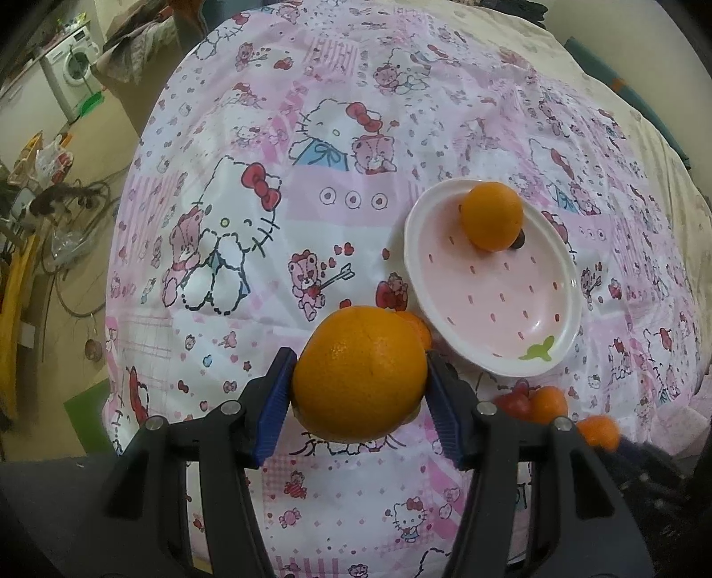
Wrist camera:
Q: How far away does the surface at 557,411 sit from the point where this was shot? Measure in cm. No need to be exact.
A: 16 cm
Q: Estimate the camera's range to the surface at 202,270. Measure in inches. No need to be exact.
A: 7 in
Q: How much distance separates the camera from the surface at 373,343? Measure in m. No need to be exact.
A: 0.09 m
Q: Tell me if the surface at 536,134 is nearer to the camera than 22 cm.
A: no
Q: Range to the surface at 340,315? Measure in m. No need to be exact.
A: 0.11 m
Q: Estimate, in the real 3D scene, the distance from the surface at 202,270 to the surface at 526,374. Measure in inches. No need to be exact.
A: 10 in
